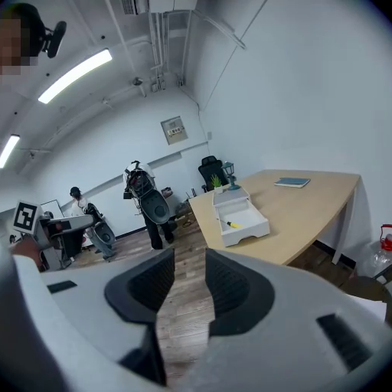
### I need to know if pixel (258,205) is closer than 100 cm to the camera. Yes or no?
yes

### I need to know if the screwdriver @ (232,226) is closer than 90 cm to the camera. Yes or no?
yes

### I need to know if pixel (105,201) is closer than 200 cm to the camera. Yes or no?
no

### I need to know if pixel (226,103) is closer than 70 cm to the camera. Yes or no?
no

